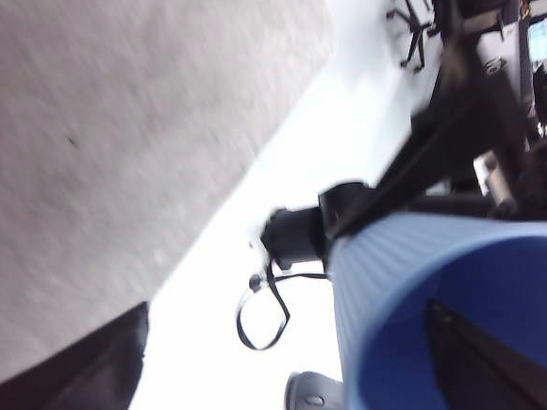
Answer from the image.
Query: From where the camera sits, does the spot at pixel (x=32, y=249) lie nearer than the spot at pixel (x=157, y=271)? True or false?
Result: True.
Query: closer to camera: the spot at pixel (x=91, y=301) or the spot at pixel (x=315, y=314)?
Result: spot at pixel (x=91, y=301)
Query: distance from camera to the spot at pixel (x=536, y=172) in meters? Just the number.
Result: 0.174
